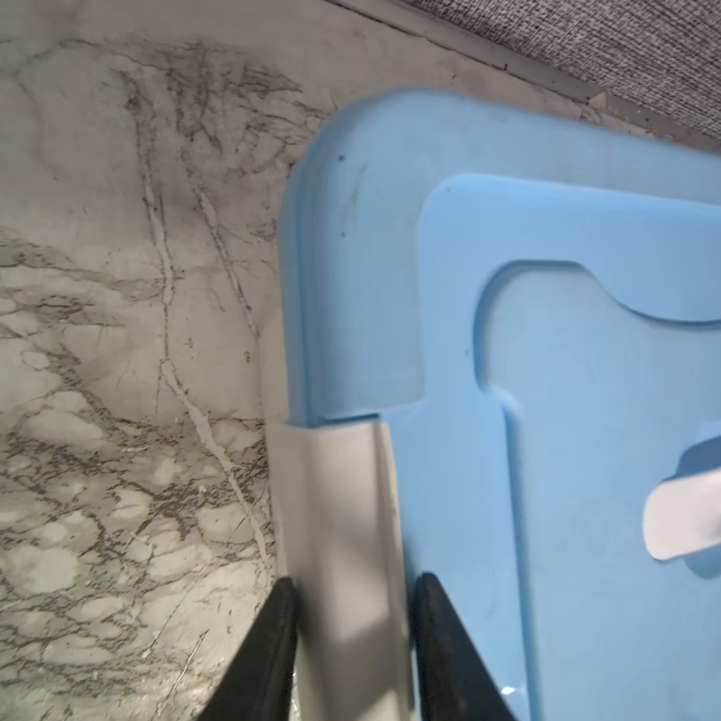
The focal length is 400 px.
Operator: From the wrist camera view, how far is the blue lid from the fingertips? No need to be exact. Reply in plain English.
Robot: Around 4 inches to the blue lid.
